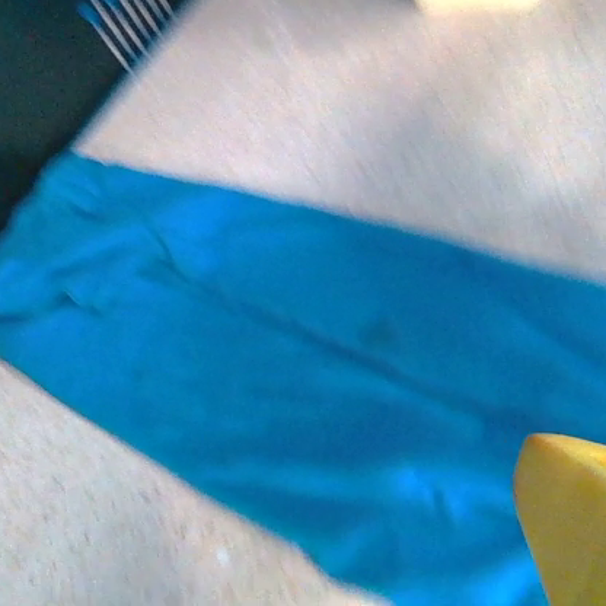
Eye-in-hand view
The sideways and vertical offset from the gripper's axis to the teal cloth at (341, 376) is 6.8 cm right and 16.3 cm down.
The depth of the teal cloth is 36.6 cm.
